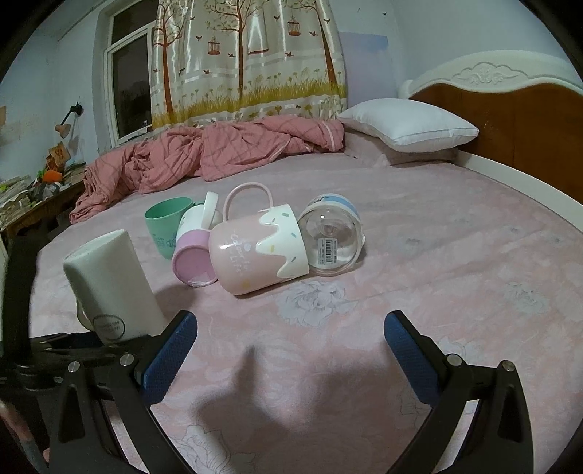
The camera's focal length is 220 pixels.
what depth is the spot at pixel (192, 155) at
Around 935mm.
I'm trying to tell which is farther from the camera, the spot at pixel (156, 366) or the spot at pixel (288, 111).
The spot at pixel (288, 111) is more distant.
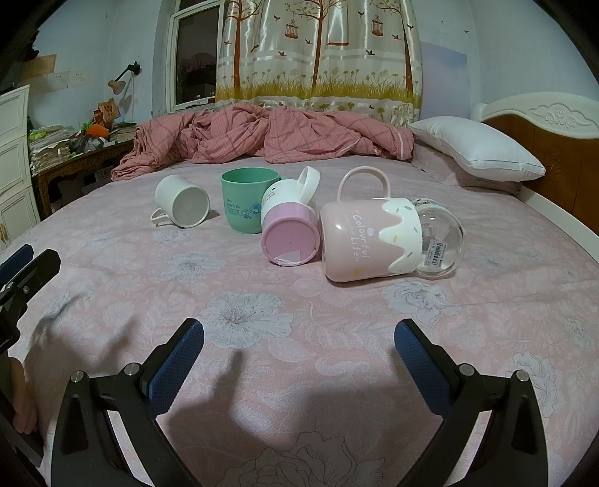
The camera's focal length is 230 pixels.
what depth is the spot at pixel (427, 100) at
Around 961mm.
I'm trying to tell which is farther from the camera, the spot at pixel (116, 169) or the spot at pixel (260, 169).
The spot at pixel (116, 169) is more distant.
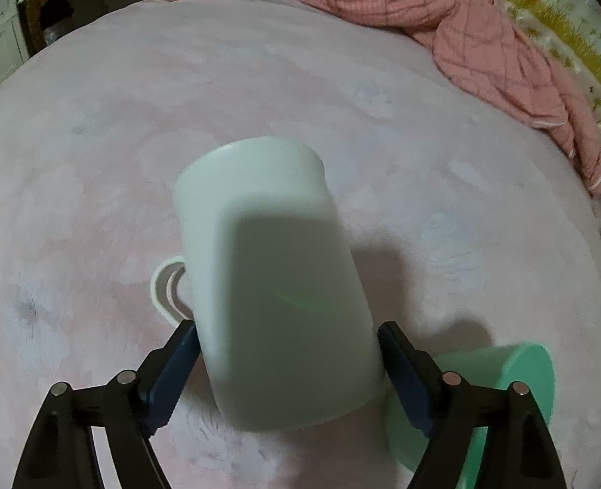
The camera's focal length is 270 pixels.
what depth is the spot at pixel (124, 76) at
Around 220mm.
I'm trying to tell which is farther from the camera, the spot at pixel (422, 366) or the spot at pixel (366, 139).
The spot at pixel (366, 139) is more distant.
